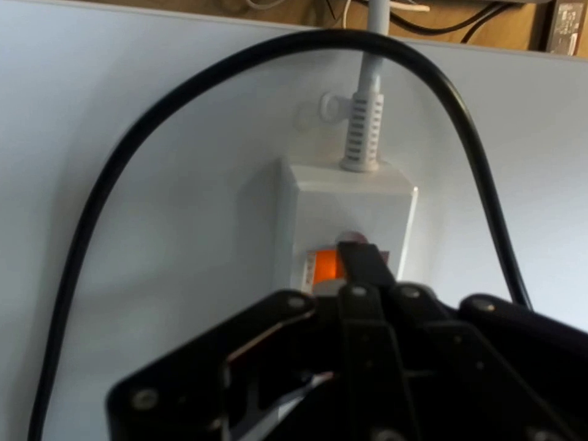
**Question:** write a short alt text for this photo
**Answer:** a black robot gripper reaches down to a white power strip on a pale surface.

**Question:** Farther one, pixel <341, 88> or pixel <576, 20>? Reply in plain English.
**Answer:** Of the two, pixel <341, 88> and pixel <576, 20>, the farther is pixel <576, 20>.

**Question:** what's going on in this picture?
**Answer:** a black gripper is positioned over the orange switch of a white power strip, with a thick black cable arching across a pale surface.

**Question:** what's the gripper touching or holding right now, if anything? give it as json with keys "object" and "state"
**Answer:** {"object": "white power strip with an orange switch", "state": "at or very near the switch, not clearly gripping it"}

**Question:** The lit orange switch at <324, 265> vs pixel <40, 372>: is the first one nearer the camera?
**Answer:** Yes

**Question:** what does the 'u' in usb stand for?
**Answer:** universal

